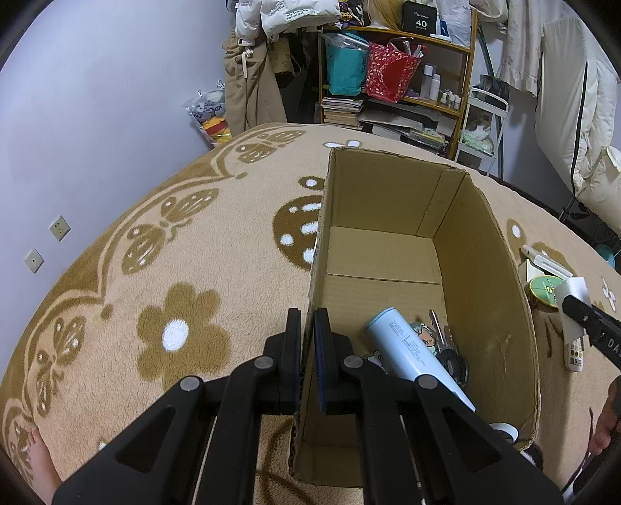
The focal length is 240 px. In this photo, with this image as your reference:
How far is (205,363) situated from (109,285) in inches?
7.95

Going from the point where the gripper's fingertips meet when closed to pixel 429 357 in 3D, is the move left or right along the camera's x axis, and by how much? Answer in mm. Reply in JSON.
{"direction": "right", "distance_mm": 84}

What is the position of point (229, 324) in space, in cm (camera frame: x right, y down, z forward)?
(-7.4, 6.7, 21.3)

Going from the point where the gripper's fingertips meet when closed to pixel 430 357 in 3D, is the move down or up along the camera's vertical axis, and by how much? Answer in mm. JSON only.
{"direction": "down", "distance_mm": 36}

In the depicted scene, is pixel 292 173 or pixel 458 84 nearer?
pixel 292 173

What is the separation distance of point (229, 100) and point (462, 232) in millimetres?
1163

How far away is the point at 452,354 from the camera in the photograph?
0.541 ft

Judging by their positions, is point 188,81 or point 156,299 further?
point 188,81

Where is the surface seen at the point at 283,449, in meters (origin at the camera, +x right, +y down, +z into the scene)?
(-0.019, 0.157, 0.144)

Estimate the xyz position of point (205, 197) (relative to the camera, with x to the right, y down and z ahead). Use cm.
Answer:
(-16.2, -9.0, 35.3)

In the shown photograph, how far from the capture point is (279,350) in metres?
0.091

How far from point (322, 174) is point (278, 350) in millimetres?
322

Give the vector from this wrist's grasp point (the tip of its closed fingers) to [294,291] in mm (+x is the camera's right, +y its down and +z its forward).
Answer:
(-13, 3, 103)

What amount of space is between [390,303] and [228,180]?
1.041 ft

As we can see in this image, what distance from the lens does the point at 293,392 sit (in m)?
0.070

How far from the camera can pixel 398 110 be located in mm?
952

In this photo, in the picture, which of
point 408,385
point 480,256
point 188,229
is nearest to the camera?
point 408,385

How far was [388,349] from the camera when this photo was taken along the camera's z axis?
0.150 m

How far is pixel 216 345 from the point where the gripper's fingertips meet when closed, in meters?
0.119

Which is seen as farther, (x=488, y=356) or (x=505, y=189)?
(x=505, y=189)

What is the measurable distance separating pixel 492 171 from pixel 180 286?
157.3 centimetres

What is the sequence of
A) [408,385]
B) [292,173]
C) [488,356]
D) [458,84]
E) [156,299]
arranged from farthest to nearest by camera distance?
1. [458,84]
2. [292,173]
3. [156,299]
4. [488,356]
5. [408,385]

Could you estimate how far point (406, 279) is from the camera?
9.54 inches

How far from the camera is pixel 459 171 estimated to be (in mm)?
193

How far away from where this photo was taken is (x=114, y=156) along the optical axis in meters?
0.753

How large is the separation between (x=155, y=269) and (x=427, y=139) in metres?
1.164

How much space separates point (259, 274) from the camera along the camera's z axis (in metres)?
0.248
